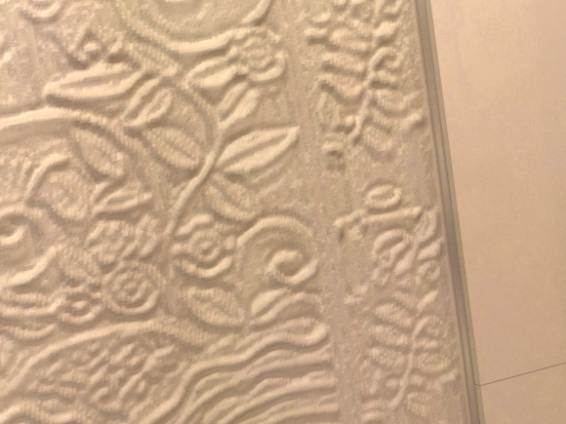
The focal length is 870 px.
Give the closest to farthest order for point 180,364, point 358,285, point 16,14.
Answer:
point 16,14 < point 180,364 < point 358,285

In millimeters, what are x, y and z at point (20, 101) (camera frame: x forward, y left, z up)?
(1146, 342, 143)

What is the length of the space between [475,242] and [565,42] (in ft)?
1.16

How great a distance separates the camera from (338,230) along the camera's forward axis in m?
1.29

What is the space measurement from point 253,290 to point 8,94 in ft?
1.40

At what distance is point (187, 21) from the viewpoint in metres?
1.22

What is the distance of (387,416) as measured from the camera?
1326 millimetres

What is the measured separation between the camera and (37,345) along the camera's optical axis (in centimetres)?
115

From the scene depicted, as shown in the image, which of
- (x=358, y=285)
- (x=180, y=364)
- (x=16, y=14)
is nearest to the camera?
(x=16, y=14)

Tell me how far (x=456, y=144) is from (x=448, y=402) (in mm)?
407

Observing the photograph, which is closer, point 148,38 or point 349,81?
point 148,38

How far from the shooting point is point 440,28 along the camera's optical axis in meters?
1.32

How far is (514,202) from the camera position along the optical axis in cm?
136

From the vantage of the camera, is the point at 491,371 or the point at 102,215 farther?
the point at 491,371

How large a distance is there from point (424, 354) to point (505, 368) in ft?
0.45

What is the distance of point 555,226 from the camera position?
4.56ft

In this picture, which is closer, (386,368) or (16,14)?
(16,14)

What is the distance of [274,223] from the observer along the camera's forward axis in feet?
4.13

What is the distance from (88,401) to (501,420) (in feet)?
2.13

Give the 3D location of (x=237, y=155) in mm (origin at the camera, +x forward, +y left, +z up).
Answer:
(1241, 64, 80)

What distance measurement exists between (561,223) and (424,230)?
0.24m

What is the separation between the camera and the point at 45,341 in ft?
3.80

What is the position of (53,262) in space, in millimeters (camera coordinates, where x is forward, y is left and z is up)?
(1157, 307, -68)
